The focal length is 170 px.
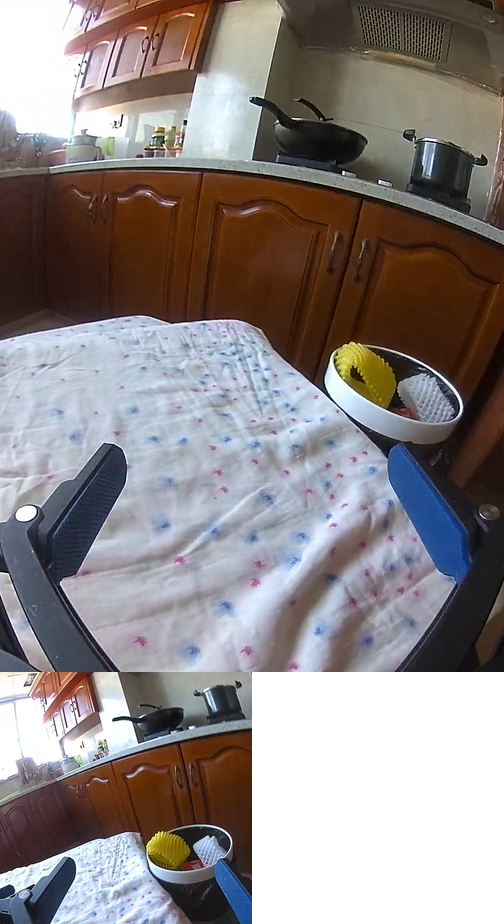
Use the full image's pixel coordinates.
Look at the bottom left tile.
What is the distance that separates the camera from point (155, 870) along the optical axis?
12.35 inches

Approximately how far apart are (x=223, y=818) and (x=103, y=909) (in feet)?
2.07

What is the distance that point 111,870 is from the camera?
400 mm

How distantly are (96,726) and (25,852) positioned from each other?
5.038 ft

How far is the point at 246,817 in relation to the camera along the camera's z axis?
0.58m

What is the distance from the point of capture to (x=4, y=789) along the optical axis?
1.62m

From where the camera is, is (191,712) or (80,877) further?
(191,712)

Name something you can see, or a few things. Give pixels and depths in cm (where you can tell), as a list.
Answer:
- red wrapper [193,864]: 31.9 cm
- white foam net [209,850]
- yellow foam net [168,847]
- white-rimmed black trash bin [184,874]: 26.2 cm

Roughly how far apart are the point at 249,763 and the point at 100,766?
87.3 cm

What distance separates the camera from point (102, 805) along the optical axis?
123.4 cm

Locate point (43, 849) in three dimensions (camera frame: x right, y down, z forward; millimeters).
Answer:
(-853, 501, 1514)

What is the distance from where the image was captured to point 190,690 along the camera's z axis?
0.98 m

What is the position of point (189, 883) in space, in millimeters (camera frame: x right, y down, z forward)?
(113, 156, 263)

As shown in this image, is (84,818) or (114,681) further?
(84,818)

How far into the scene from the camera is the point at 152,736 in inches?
37.95

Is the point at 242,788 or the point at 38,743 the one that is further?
the point at 38,743

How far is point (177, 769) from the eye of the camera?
732 mm

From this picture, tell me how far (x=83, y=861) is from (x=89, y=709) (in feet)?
4.40
